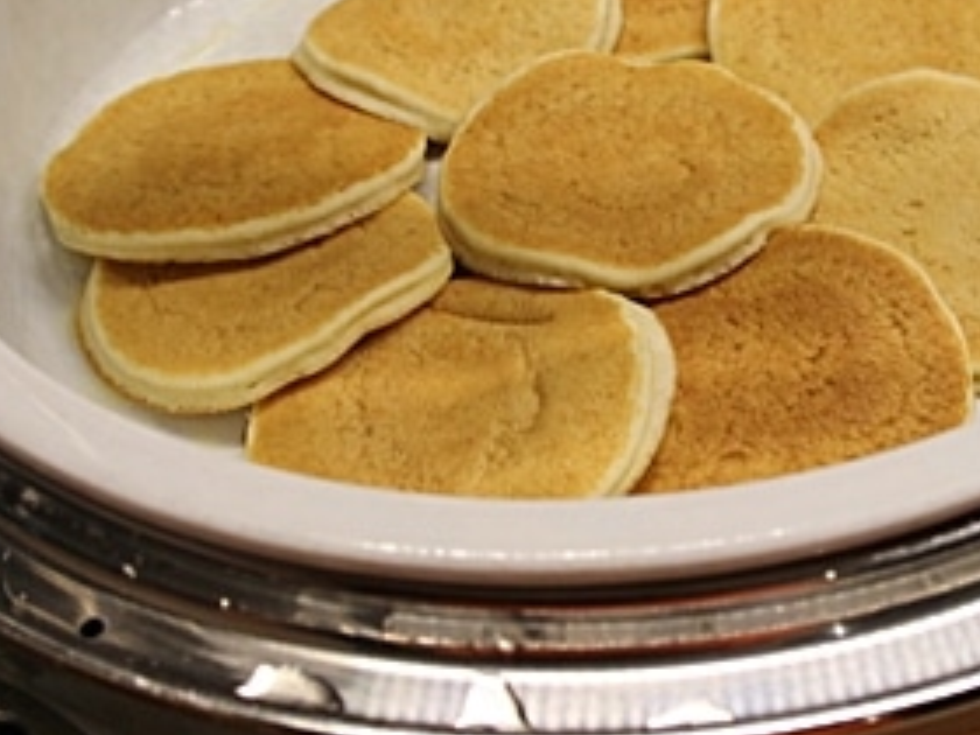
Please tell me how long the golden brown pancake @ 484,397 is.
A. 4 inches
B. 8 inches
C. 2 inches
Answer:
A. 4 inches
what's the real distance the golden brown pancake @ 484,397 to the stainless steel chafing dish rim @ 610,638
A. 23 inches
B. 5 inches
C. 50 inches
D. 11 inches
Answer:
B. 5 inches
